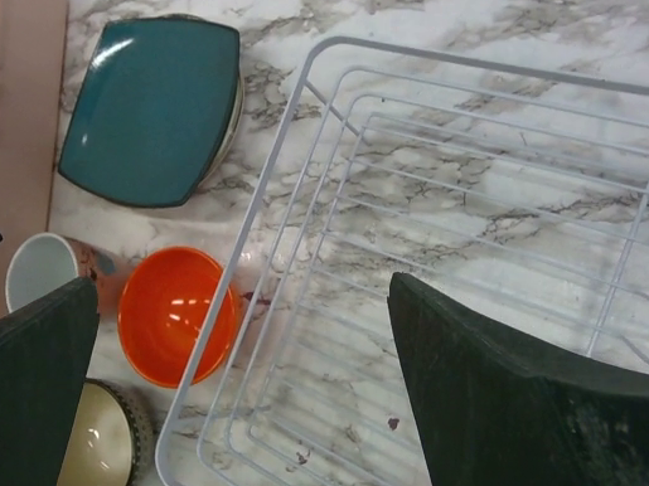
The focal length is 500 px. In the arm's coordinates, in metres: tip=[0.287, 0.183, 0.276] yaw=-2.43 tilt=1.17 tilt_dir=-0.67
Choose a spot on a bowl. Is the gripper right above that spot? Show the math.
Bowl: at (166, 293)
Going straight down, the gripper lands at: (396, 324)
Offset right in the image ≈ -0.190 m
Offset up in the image ≈ 0.031 m
Image right, in the arm's axes = (cos(yaw), sin(yaw)) = (cos(-2.43), sin(-2.43)) = (-0.757, -0.653)
Image up, in the arm's axes = (-sin(yaw), cos(yaw)) = (0.653, -0.757)
Move = offset right × image right + offset up × image up = -0.190 × (-0.757, -0.653) + 0.031 × (0.653, -0.757) = (0.164, 0.101) m
New position = tip + move = (0.287, 0.183) + (0.164, 0.101) = (0.451, 0.284) m
Length of the move = √(0.164² + 0.101²) = 0.193 m
Lined up (within 0.02 m)? 0.193 ≥ 0.02, so no
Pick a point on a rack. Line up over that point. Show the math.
Rack: at (494, 180)
Going straight down, the gripper lands at: (396, 324)
Offset right in the image ≈ 0.081 m
Offset up in the image ≈ 0.102 m
Image right, in the arm's axes = (cos(yaw), sin(yaw)) = (cos(-2.43), sin(-2.43)) = (-0.757, -0.653)
Image up, in the arm's axes = (-sin(yaw), cos(yaw)) = (0.653, -0.757)
Move = offset right × image right + offset up × image up = 0.081 × (-0.757, -0.653) + 0.102 × (0.653, -0.757) = (0.005, -0.130) m
New position = tip + move = (0.287, 0.183) + (0.005, -0.130) = (0.292, 0.053) m
Length of the move = √(0.005² + (-0.130)²) = 0.130 m
Lined up to begin with (within 0.02 m)? 0.130 ≥ 0.02, so no
